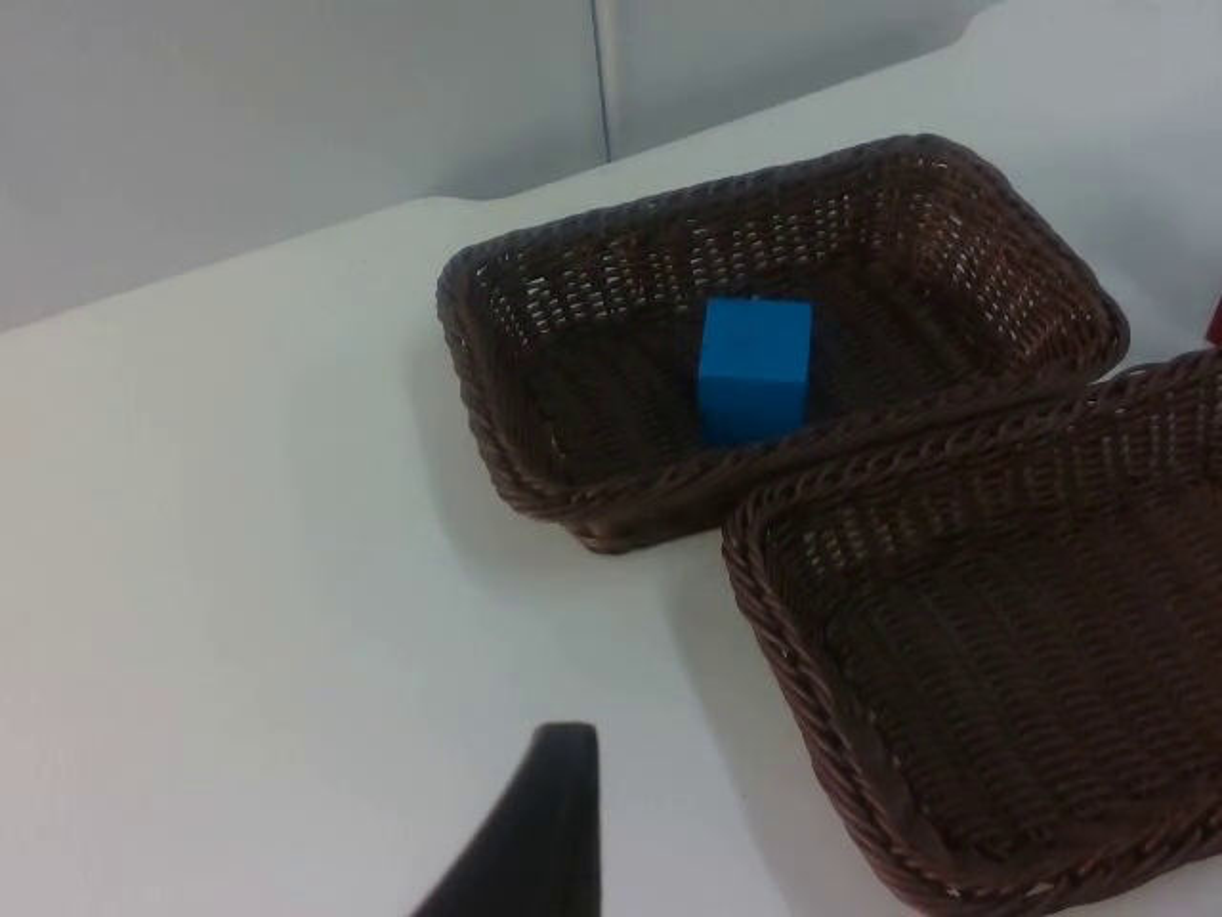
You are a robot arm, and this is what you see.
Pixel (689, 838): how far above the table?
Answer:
It's 0.0 centimetres up.
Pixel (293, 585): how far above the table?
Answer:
Its height is 0.0 centimetres.
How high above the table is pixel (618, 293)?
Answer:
Its height is 3.3 centimetres.
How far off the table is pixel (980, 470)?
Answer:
Its height is 4.8 centimetres.
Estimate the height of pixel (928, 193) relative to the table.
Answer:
It's 5.1 centimetres up.
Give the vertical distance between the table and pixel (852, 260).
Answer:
It's 1.9 centimetres up.
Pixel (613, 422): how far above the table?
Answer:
It's 1.6 centimetres up.
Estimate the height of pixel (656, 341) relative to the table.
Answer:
It's 1.5 centimetres up.
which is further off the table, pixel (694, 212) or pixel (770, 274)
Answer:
It's pixel (694, 212).
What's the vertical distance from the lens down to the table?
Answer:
It's 43.6 centimetres up.
